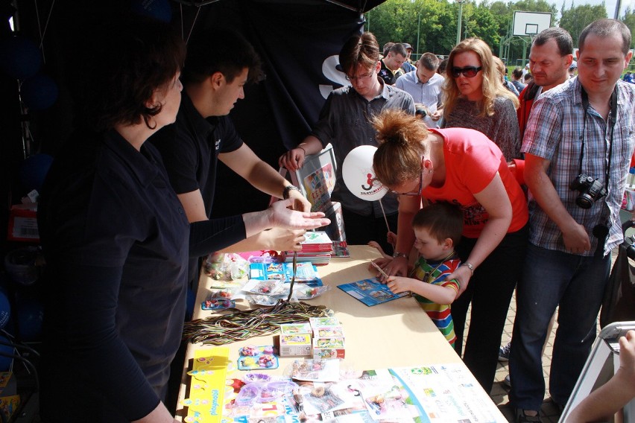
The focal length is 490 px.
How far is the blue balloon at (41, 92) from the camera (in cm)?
298.2
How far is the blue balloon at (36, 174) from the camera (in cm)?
302.1
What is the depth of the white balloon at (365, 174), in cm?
276.8
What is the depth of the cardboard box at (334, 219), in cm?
286.9
